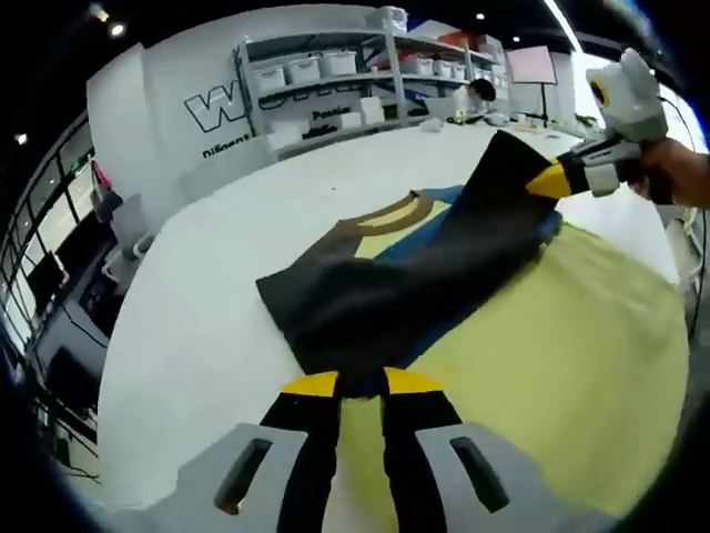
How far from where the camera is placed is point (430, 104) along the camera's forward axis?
1859 millimetres

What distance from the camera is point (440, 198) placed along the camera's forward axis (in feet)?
0.992

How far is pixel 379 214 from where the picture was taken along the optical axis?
0.970ft

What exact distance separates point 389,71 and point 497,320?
2.749 meters

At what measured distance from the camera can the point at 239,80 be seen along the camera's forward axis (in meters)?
1.641

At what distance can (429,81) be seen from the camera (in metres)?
2.599

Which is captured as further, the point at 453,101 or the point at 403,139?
the point at 453,101

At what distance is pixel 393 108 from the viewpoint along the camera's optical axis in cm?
248.1

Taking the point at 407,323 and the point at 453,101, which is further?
the point at 453,101

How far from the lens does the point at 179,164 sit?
5.550 feet

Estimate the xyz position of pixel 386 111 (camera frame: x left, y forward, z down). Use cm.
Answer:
(-33.0, 247.5, -192.1)

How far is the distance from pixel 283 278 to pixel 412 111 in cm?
344.3

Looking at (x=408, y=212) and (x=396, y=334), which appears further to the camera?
(x=408, y=212)

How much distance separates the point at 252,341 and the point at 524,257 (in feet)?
0.817

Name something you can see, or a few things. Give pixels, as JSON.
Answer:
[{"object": "flat yellow template", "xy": [555, 355]}]

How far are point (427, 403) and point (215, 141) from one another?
268.7 centimetres

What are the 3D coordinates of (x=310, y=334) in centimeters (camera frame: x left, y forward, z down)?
(3.4, 15.1, 4.6)

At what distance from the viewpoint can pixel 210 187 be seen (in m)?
0.819
